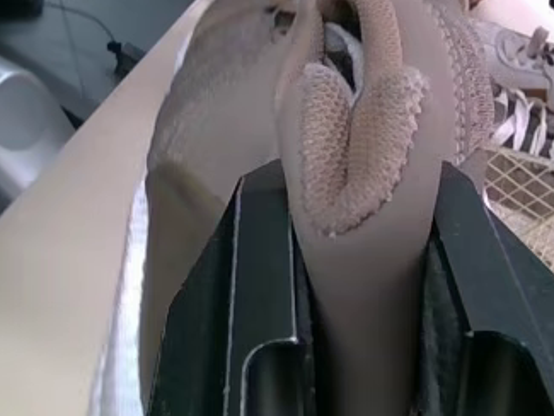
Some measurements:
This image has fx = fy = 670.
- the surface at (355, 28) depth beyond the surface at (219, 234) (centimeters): 2.2
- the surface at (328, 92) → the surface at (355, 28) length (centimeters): 2.4
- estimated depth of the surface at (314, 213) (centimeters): 6.9
